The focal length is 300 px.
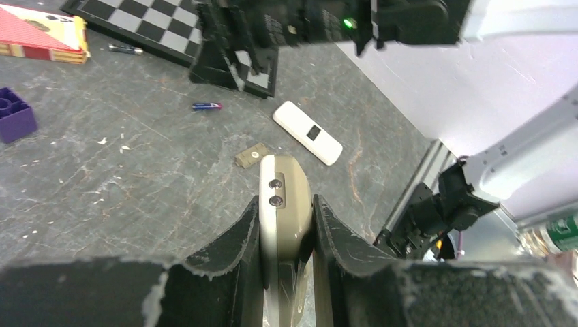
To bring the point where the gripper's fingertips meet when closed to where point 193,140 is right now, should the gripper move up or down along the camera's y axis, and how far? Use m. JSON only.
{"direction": "up", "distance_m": 0.052}

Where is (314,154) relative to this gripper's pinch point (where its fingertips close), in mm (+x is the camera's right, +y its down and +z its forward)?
(38, -36, 361)

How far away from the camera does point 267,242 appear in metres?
0.104

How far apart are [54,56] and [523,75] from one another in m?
0.810

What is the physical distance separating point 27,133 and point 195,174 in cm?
17.9

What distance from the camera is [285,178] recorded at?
0.116 metres

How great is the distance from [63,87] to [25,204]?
0.155m

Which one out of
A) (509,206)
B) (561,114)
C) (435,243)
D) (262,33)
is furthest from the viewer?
(509,206)

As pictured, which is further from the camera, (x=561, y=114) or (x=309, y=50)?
(x=309, y=50)

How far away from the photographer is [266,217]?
0.106m

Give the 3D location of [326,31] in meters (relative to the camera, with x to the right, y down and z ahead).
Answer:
(0.030, -0.122, 0.271)

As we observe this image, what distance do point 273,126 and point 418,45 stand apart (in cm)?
28.6

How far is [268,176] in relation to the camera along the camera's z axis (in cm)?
11.6

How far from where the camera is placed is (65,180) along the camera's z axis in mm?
311

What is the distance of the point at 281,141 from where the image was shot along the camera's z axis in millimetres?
492

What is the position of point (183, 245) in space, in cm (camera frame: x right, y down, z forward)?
(-12.7, 9.3, 33.6)

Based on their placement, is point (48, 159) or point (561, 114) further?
point (561, 114)

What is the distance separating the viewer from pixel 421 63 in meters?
0.698

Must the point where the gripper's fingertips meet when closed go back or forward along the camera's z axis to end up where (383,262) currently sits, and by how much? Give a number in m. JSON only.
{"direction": "back", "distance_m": 0.081}

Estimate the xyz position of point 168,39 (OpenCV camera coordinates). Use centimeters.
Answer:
(-19.4, -19.3, 45.3)

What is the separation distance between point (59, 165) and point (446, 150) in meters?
0.778

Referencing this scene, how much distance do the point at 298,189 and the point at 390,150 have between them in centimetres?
56.2

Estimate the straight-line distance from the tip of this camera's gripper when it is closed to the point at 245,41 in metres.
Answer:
0.201

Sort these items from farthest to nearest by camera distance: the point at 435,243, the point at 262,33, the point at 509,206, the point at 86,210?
the point at 509,206
the point at 435,243
the point at 86,210
the point at 262,33

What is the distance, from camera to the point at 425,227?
51.8 centimetres

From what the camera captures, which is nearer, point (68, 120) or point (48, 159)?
point (48, 159)

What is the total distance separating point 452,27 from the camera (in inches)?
9.48
